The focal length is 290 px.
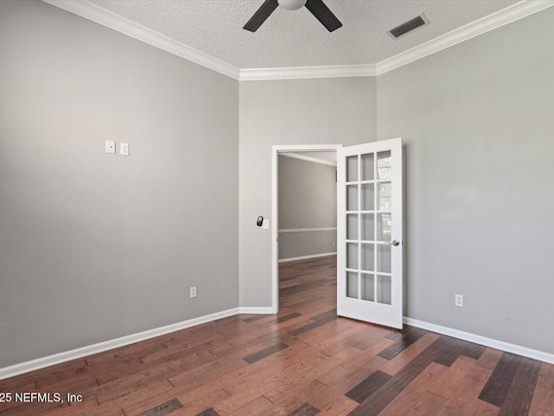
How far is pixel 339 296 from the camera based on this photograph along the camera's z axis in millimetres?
3540

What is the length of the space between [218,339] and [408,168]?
2.80m

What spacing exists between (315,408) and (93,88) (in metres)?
3.19

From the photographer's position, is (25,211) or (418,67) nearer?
(25,211)

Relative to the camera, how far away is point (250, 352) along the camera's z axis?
263cm

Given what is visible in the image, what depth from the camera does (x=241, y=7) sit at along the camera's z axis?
2.58m

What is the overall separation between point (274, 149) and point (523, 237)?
2.72 metres

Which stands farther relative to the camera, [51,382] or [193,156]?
[193,156]

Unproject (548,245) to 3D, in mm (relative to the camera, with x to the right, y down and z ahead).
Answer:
(2307, 315, 2365)

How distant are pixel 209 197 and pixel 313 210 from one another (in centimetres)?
500

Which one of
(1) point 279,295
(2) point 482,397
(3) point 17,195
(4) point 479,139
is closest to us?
(2) point 482,397

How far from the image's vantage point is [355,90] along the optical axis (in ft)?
11.9

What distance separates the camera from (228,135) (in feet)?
12.0

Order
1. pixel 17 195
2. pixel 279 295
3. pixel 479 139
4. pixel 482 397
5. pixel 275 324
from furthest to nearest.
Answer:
pixel 279 295 > pixel 275 324 > pixel 479 139 > pixel 17 195 > pixel 482 397

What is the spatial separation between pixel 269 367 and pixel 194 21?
10.6 feet

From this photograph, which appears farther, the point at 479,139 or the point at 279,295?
the point at 279,295

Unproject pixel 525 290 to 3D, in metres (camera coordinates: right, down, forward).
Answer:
(2.20, 0.73, 2.48)

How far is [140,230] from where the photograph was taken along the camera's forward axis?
2.96m

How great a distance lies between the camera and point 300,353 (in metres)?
2.59

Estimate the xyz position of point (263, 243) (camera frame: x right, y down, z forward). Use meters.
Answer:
(-0.17, 0.45, 3.70)

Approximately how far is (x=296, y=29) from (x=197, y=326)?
3.33 metres

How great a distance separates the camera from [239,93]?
375 centimetres

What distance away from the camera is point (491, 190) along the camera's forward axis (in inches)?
106
